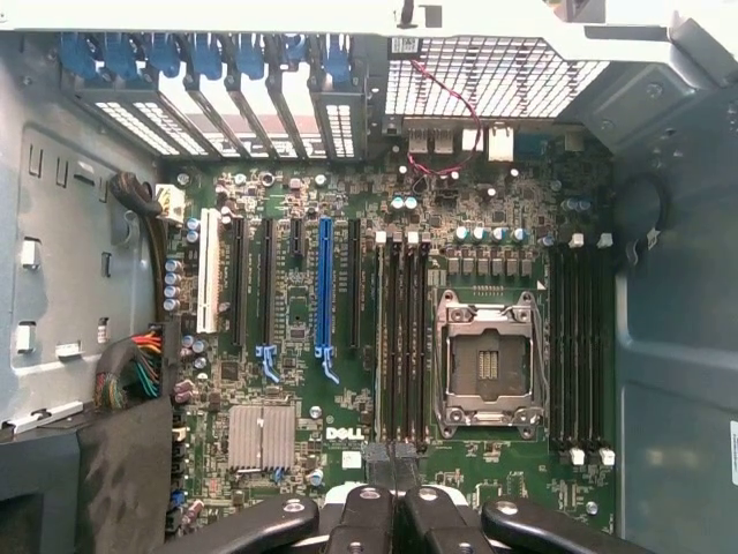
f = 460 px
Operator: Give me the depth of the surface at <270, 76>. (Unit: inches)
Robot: 8.7 inches.
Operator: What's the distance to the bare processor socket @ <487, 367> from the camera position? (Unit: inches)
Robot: 12.6 inches.
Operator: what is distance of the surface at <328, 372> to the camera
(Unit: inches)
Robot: 12.1 inches.
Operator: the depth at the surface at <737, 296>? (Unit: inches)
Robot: 8.7 inches.
